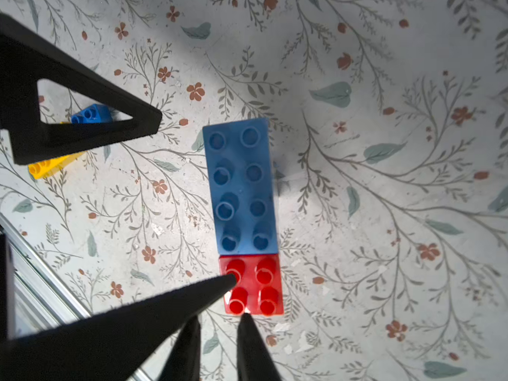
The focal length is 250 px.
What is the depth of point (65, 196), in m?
0.291
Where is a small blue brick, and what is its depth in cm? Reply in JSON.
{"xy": [236, 141], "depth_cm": 12.2}
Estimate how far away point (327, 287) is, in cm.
24.1
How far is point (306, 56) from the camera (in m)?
0.214
